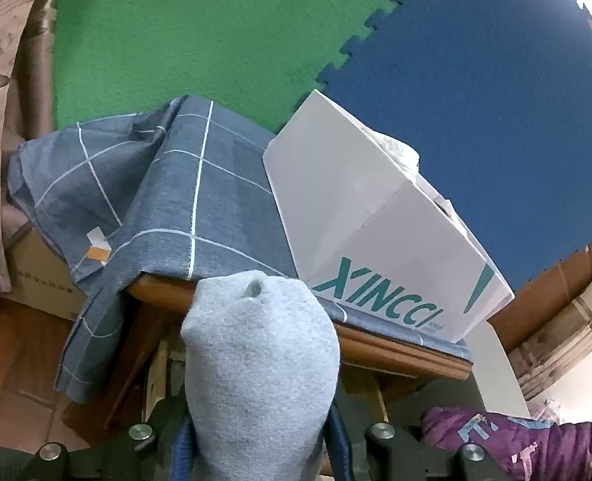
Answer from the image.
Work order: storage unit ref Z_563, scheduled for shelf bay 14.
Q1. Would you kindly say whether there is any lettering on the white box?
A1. Yes, there is.

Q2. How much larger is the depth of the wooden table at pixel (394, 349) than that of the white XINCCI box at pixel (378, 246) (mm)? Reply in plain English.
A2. Behind the white XINCCI box at pixel (378, 246), at a greater camera distance, sits the wooden table at pixel (394, 349), by 60 mm.

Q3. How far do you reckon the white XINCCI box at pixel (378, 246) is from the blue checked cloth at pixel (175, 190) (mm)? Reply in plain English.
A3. Measured in 3D, the distance from the white XINCCI box at pixel (378, 246) to the blue checked cloth at pixel (175, 190) is 157 mm.

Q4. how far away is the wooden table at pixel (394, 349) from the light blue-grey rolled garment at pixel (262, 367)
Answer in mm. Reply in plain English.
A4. The segment joining the light blue-grey rolled garment at pixel (262, 367) and the wooden table at pixel (394, 349) has a length of 243 mm.

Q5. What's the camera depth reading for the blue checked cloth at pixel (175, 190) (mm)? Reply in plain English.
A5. Relative to the camera, the blue checked cloth at pixel (175, 190) sits at a depth of 227 mm.

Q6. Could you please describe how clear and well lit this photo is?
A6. The photo is fairly clear and well lit, with a very bright area at the lower right.

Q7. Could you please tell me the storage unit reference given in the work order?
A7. Z_563

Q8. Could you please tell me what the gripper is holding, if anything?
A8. The gripper is holding a bundled piece of light grey-blue fabric.

